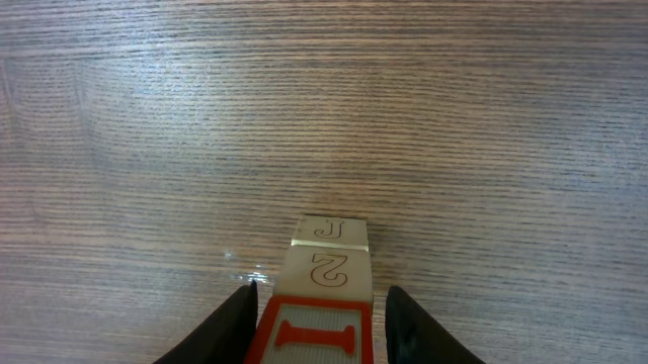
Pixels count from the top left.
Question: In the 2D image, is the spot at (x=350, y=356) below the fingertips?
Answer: yes

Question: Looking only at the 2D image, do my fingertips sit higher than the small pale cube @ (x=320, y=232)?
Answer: no

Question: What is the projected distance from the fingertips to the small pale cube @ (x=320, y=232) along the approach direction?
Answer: 4.3 centimetres

